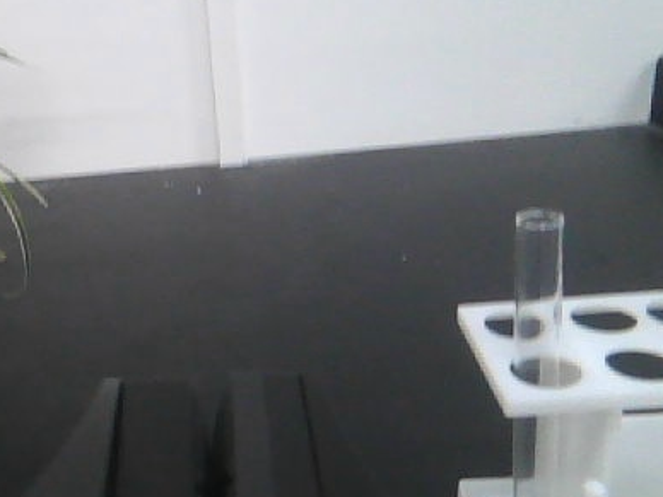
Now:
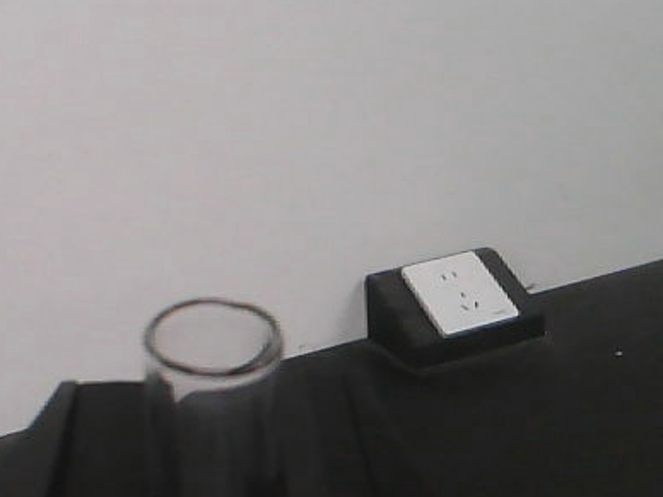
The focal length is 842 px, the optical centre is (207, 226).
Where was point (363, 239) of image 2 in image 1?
[661, 19]
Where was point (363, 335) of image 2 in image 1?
[644, 118]
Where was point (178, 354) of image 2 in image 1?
moved
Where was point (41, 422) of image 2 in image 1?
on the gripper
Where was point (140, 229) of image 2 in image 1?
out of view
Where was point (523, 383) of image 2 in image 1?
out of view
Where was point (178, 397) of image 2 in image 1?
moved
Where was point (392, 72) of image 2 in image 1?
out of view
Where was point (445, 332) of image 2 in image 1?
out of view
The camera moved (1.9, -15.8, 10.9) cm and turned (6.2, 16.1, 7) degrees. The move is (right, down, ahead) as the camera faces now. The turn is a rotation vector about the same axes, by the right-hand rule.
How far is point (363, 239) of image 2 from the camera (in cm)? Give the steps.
Match in image 1: (661, 19)
Lens distortion: small
Corrected for the turn = (661, 19) rotated by (-6.2, -16.1, -7) degrees = (365, 95)
Disparity in y = 95 − 239 = -144 px
Pixels from centre = 95 − 226 = -131 px
Depth = (focal length × move down − pixels from centre × move ahead) ÷ disparity = (842 × (-15.8) − (-131) × 10.9) ÷ (-144) = (-13303.6 − (-1427.9)) ÷ (-144) = -11875.7 ÷ (-144) = 82.5 cm
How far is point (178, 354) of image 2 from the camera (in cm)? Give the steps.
Match in image 1: it moved, so can't triangulate
Depth ≈ 8.9 cm
